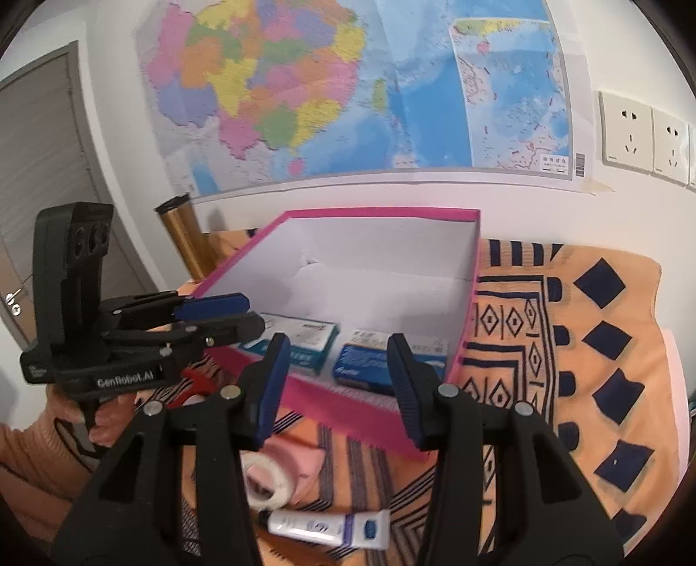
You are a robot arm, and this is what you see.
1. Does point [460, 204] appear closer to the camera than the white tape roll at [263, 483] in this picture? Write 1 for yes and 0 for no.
0
